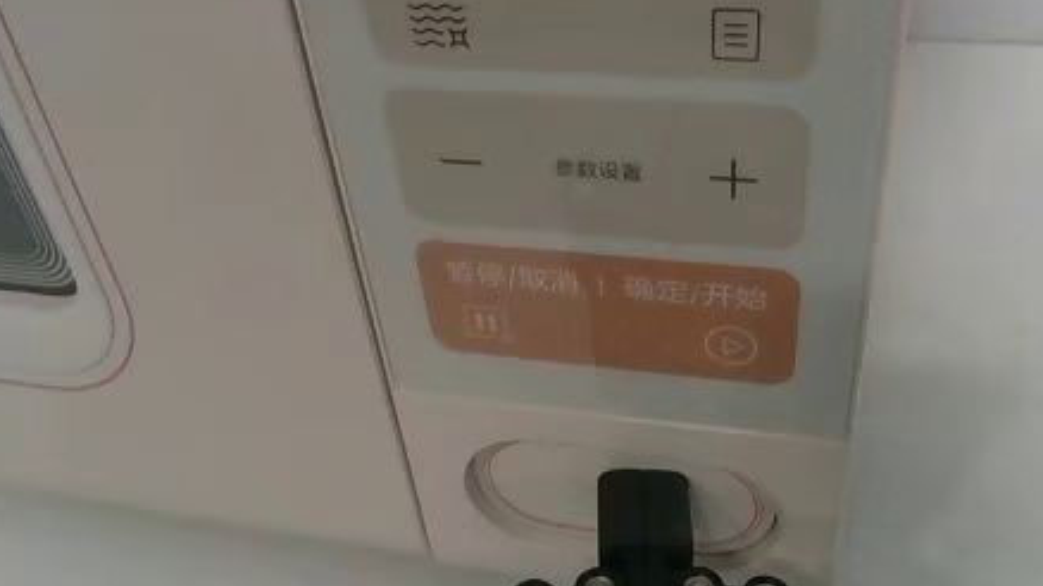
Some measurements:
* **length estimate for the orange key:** 6 cm
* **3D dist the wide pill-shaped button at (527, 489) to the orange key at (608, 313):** 5 cm
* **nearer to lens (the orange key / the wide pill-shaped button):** the orange key
